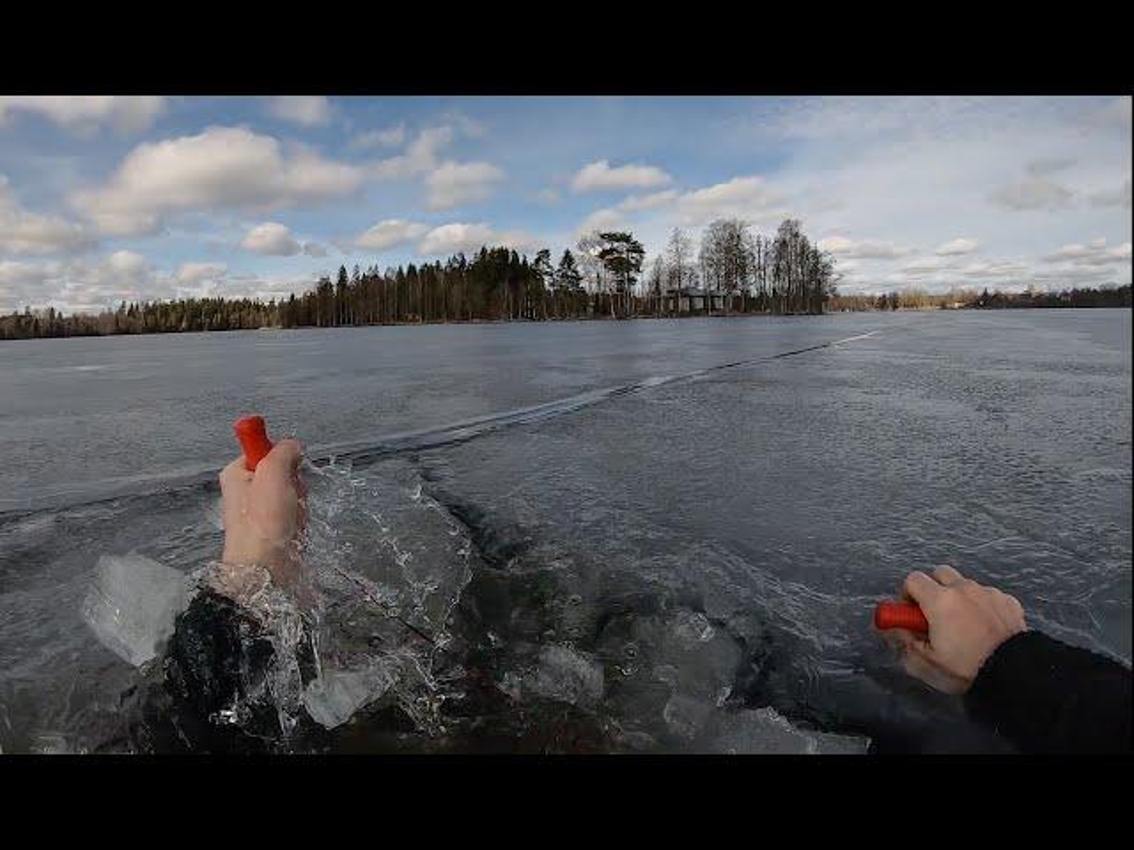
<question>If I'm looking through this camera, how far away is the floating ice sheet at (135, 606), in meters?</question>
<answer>~0.772m</answer>
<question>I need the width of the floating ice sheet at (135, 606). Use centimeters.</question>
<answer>~11.0cm</answer>
